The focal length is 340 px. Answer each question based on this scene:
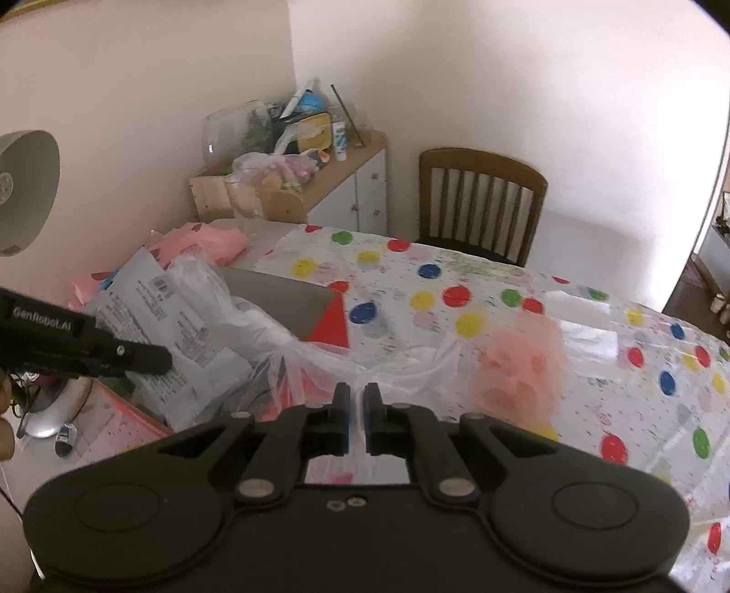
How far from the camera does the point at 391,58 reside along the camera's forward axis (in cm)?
89.9

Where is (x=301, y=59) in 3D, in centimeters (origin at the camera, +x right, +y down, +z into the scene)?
(-20.7, -92.2, 98.4)

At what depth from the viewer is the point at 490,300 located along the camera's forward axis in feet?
1.617

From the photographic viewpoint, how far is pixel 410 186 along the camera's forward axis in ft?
3.942

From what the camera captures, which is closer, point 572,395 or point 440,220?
point 572,395

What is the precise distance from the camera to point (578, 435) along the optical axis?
32.0 centimetres

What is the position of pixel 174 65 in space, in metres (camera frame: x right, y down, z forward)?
(-0.448, -0.602, 0.579)

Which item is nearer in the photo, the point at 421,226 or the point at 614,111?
the point at 614,111

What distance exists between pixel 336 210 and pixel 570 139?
0.810m

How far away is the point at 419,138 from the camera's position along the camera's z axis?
3.508ft

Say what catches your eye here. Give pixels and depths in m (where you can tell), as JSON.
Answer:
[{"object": "polka-dot cloth", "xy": [456, 292], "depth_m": 0.513}, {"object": "pink mesh puff", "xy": [524, 370]}, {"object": "packet", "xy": [169, 329], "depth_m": 0.209}, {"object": "wooden chair", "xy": [478, 201], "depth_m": 1.107}, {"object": "clear plastic bag", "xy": [319, 361]}, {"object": "cluttered sideboard", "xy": [292, 183], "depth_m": 0.750}]

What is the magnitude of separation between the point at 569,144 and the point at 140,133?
123.3cm

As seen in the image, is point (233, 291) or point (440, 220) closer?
point (233, 291)

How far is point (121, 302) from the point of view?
205 mm

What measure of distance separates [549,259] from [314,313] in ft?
3.643

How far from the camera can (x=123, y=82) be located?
0.474m

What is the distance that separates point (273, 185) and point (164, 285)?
0.543 metres

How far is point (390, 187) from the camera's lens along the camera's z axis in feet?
4.035
